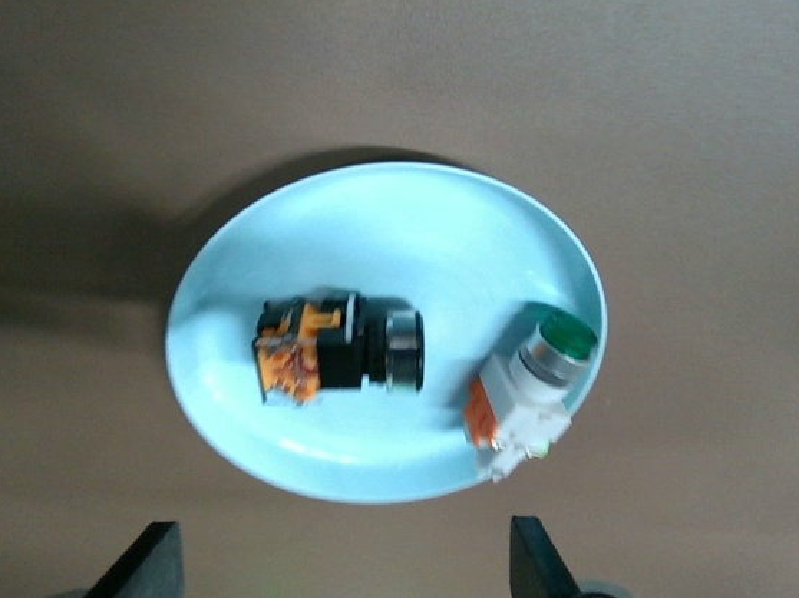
Test item: indicate whether the light blue plate at (217,399) is located left or right of the gripper.
[a] left
[b] right
Answer: [a] left
What distance separates the orange switch at (336,349) from the camera?
[a] 102 mm
[b] 947 mm
[c] 215 mm
[d] 451 mm
Answer: [c] 215 mm
Q: in the gripper's own frame, how should the end effector translate to align with the orange switch at (336,349)?
[a] 9 mm to the left and 46 mm down
[b] 9 mm to the left and 46 mm up
Answer: [b] 9 mm to the left and 46 mm up
In the wrist-mounted camera's picture, how far above or below the tool's aim does the light blue plate at (217,399) appear? Roughly is fine.
Answer: 18 mm up.
